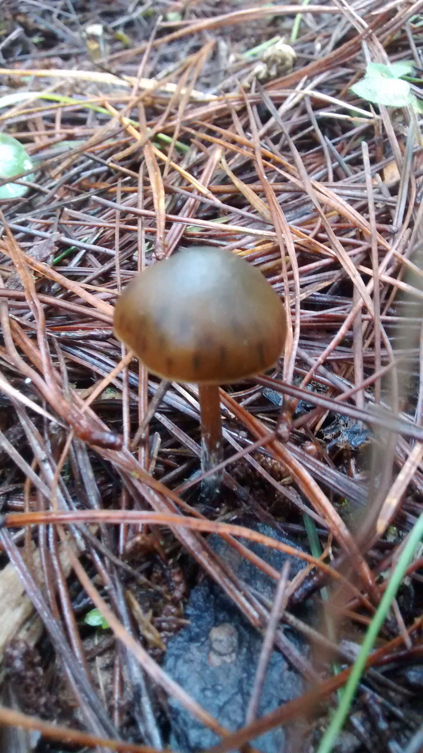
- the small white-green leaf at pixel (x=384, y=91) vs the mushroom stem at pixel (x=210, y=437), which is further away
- the small white-green leaf
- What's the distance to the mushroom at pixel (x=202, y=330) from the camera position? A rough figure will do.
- around 3in
